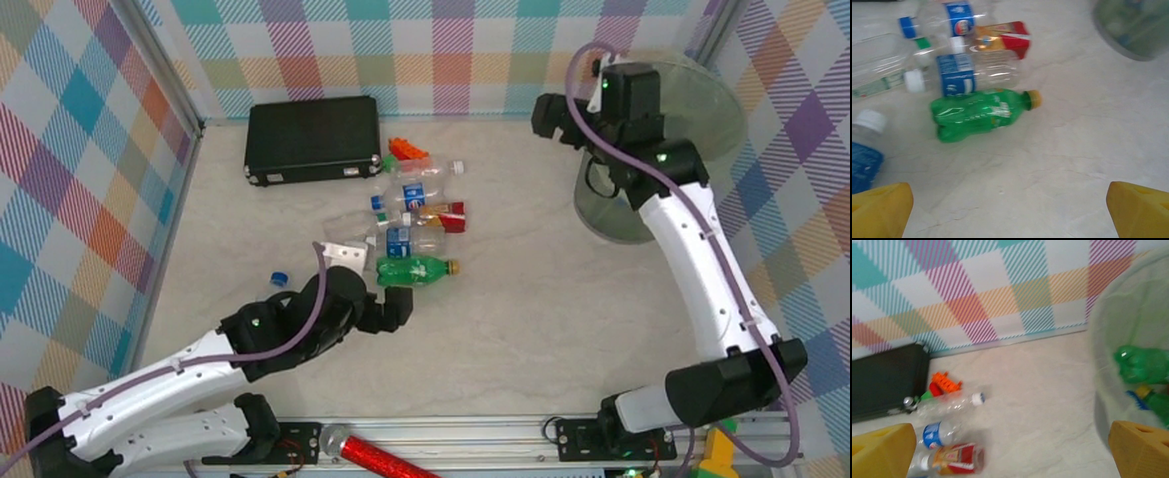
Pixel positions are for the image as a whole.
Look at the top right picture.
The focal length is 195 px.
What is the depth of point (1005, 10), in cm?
42.4
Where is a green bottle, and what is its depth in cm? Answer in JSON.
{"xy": [978, 114], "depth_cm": 24.7}
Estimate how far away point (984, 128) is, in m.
0.258
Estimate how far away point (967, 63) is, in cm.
26.4
